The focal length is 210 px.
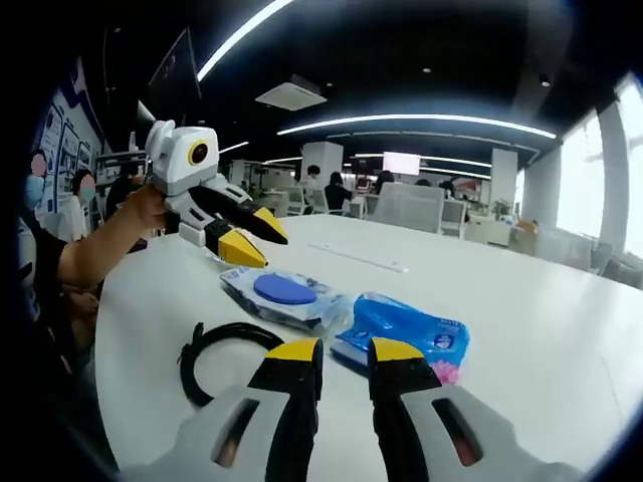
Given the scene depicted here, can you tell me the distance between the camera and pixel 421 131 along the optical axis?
4.417 metres

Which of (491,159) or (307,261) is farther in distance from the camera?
(491,159)

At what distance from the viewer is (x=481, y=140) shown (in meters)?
4.040

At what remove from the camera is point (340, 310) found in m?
0.276

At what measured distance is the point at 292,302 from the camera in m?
0.285

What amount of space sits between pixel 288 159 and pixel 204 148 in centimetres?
567.9

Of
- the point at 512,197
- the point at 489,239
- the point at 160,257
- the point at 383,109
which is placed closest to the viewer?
the point at 160,257

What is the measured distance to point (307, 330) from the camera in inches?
9.78

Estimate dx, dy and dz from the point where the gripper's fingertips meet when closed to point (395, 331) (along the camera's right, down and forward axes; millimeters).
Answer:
(42, 33, 73)

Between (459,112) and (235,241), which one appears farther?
(459,112)

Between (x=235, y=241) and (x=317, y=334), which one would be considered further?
(x=317, y=334)

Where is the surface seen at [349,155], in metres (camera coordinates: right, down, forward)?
(0.163, -2.337, 5.236)

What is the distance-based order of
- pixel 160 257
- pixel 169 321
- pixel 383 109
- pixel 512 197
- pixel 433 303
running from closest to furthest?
pixel 169 321, pixel 433 303, pixel 160 257, pixel 383 109, pixel 512 197

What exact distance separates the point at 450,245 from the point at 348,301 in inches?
24.77

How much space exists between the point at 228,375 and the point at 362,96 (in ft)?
13.773

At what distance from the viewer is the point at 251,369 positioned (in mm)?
173

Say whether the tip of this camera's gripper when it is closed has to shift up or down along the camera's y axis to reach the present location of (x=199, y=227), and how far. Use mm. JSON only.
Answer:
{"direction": "up", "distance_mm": 71}

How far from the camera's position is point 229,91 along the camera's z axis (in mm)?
2749

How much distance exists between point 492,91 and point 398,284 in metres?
3.714

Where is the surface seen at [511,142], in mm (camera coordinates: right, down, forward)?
(4224, -2571, 3619)

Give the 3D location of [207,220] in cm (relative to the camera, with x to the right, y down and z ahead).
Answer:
(-12.8, -2.3, 17.2)

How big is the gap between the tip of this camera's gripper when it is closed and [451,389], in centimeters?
7.6

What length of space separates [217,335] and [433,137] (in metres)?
5.722

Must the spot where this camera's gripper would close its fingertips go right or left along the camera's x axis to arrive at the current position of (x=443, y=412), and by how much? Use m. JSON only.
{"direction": "right", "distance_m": 0.021}

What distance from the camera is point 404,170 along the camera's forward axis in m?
3.402

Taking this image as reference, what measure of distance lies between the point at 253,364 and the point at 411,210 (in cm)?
136.9

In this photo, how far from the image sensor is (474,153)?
14.436 feet
